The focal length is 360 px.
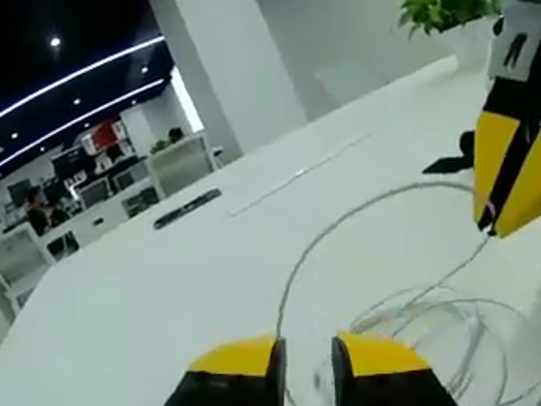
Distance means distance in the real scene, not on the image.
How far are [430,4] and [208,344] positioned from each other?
3.267 ft

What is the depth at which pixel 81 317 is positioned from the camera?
40.8 cm

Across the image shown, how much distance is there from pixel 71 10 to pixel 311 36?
104.28 inches

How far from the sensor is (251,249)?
377 mm

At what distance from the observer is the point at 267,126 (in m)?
2.817

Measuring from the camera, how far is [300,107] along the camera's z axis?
291.8 centimetres

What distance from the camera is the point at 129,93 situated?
511.6cm

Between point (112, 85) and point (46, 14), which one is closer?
point (46, 14)

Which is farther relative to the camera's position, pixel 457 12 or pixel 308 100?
pixel 308 100

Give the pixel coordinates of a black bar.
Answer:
(186, 207)

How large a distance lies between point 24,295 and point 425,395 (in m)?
2.458

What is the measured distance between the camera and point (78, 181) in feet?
13.843

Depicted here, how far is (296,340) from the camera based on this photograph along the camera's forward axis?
203 millimetres

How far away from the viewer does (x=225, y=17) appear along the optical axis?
2630mm

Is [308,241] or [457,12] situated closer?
[308,241]

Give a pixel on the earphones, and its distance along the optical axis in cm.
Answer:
[437,329], 15.7 cm

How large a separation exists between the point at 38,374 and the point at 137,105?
538.2 centimetres

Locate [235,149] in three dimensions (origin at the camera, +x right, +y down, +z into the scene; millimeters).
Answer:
(-280, -422, 2835)

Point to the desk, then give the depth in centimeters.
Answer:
(132, 337), 30.0 centimeters

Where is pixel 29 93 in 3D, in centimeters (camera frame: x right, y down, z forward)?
(-337.1, -139.9, 395.0)
